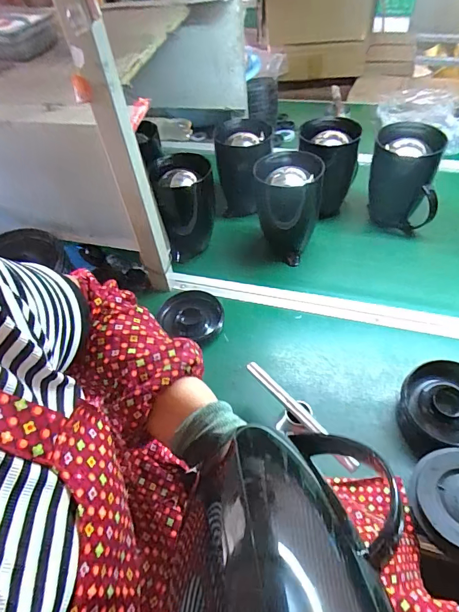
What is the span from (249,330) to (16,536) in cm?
52.8

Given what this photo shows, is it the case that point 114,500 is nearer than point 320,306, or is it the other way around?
point 114,500

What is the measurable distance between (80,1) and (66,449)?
476 millimetres

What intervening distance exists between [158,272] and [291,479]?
0.535m

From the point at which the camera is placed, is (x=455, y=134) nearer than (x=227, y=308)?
No

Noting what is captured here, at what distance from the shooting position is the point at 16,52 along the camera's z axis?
79.2 centimetres

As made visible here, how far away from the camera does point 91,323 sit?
404 millimetres

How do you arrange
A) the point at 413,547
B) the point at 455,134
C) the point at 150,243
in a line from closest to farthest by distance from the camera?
the point at 413,547
the point at 150,243
the point at 455,134

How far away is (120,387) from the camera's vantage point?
378 millimetres

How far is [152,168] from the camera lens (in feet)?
2.613

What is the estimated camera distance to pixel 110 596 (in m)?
0.270

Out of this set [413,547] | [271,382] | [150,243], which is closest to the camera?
[413,547]

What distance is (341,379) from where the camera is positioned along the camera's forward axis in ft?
2.114

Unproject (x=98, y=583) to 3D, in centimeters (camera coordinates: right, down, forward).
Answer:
(-8.7, 18.3, 25.9)

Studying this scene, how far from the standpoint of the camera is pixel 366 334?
2.304ft

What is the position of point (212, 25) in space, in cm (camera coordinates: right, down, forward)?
(-4.0, -65.3, 91.4)

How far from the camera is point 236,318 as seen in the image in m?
0.748

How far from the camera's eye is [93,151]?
0.629 metres

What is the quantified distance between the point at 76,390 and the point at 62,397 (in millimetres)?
13

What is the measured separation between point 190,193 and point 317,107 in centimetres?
76.6

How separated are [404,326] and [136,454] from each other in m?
0.504

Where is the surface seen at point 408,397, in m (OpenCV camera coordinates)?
(0.265, 0.135, 0.581)

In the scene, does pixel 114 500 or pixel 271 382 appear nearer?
pixel 114 500
